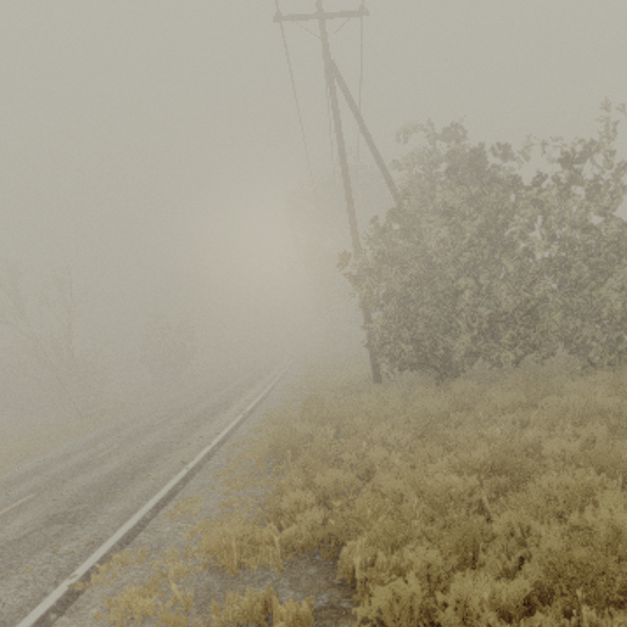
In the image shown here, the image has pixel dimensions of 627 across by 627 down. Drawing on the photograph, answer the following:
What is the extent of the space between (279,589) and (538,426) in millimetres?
5622

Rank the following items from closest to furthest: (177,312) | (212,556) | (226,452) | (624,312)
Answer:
(212,556) < (624,312) < (226,452) < (177,312)

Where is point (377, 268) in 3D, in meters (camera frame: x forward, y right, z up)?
(16.21, 1.88, 1.15)

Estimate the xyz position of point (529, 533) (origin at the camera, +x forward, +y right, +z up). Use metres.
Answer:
(5.41, 2.28, -2.32)

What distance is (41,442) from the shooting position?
25.4m

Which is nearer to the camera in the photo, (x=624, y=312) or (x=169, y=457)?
(x=624, y=312)

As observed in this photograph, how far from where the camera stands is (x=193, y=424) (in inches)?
759

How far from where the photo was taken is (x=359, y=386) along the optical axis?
1849cm

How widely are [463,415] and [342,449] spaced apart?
2.63 metres

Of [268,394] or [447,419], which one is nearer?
[447,419]

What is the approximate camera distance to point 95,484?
12.8 m

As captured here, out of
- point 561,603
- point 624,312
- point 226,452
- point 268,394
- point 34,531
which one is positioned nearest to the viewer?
point 561,603

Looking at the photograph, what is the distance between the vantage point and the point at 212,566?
22.6 feet

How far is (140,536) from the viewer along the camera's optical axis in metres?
8.73

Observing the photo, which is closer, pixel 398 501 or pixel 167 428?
pixel 398 501

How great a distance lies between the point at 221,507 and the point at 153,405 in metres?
24.5

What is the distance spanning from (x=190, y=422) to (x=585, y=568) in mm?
17276

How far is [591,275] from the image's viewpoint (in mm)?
11826

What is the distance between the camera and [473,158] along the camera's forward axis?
1458cm

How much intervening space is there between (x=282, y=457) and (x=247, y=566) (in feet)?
14.6

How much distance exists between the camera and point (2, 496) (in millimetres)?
13944

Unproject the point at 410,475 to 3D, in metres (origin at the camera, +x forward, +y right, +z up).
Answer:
(7.52, 1.37, -2.30)
